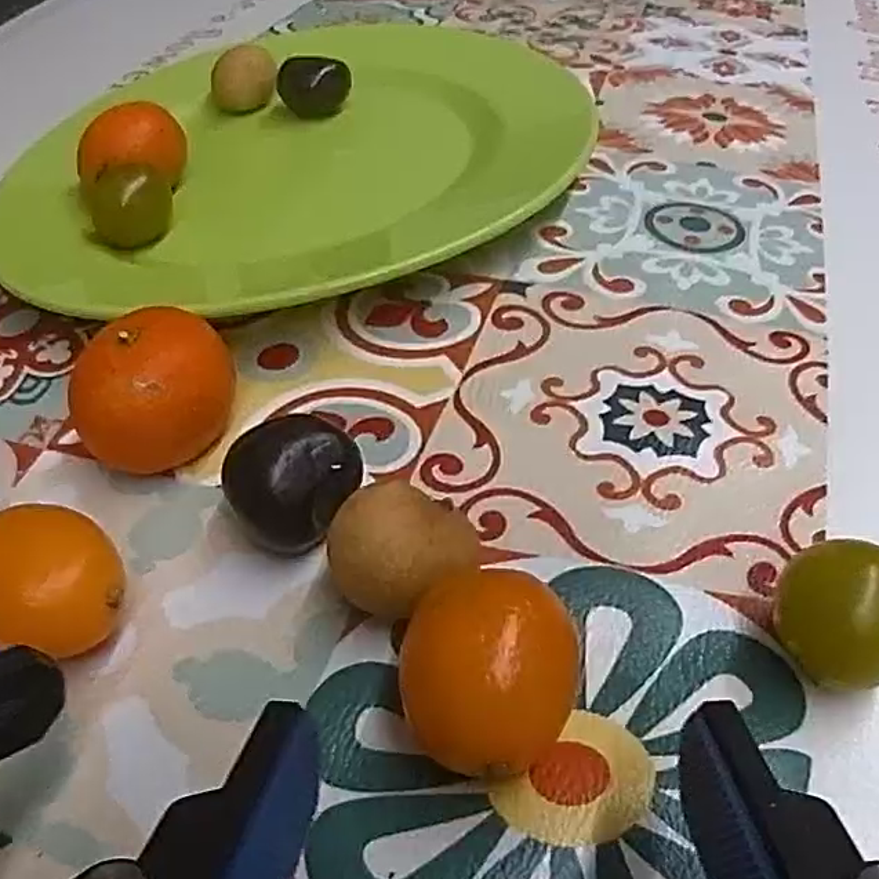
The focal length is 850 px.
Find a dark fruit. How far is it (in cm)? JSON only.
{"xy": [291, 471], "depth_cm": 16.5}
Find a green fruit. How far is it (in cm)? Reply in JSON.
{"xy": [850, 609], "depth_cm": 13.8}
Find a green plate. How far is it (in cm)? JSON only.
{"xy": [460, 135], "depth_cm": 28.8}
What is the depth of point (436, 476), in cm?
18.9
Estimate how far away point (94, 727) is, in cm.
14.9
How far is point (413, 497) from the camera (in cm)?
15.5
